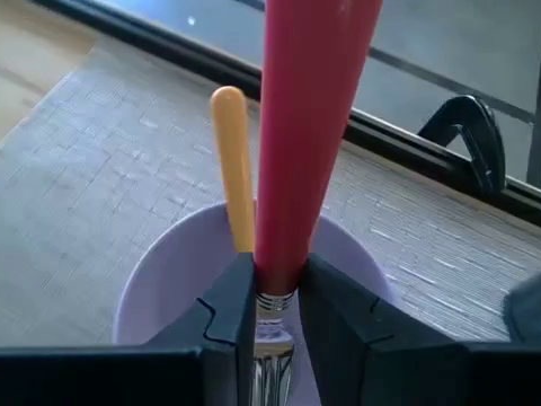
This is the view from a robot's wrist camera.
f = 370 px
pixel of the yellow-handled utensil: <230, 159>
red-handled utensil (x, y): <298, 125>
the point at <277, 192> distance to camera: 0.07 meters.
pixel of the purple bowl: <151, 296>
